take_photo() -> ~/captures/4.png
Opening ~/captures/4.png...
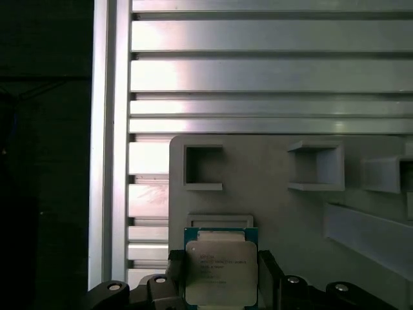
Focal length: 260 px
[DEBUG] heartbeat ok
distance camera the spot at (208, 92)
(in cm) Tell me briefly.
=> 24.6 centimetres.
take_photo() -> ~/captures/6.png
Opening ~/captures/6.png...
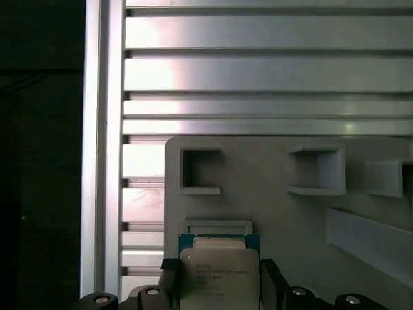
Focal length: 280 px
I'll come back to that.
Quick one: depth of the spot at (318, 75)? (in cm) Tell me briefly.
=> 26.0 centimetres.
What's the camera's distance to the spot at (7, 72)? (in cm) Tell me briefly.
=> It's 108.7 centimetres away.
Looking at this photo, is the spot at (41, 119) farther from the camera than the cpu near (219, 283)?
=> yes
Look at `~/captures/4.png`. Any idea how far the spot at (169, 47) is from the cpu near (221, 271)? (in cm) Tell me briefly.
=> It's about 20.4 centimetres.
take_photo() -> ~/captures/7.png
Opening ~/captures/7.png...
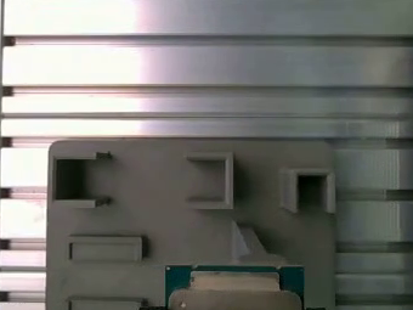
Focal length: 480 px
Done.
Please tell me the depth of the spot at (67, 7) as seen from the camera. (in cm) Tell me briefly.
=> Maybe 37.6 centimetres.
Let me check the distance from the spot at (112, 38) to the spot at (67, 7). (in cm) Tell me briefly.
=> I get 4.4 centimetres.
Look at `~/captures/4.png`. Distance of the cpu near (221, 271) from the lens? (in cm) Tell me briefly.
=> Somewhere near 14.9 centimetres.
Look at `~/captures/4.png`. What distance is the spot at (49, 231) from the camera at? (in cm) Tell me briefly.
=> Roughly 106.2 centimetres.
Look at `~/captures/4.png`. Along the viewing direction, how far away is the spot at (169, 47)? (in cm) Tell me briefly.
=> It's 24.8 centimetres away.
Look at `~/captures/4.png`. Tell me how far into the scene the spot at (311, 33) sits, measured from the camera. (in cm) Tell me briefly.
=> Approximately 24.5 centimetres.
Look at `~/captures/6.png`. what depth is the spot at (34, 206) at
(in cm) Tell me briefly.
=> Roughly 107.4 centimetres.
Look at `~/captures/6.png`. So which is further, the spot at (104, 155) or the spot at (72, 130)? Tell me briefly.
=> The spot at (72, 130), it's more distant.
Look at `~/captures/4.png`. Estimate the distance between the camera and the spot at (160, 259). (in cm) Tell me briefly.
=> It's about 24.0 centimetres away.
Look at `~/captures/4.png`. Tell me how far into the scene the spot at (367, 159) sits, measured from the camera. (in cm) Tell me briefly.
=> Approximately 22.9 centimetres.
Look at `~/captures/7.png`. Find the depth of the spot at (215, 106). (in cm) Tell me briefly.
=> About 37.4 centimetres.
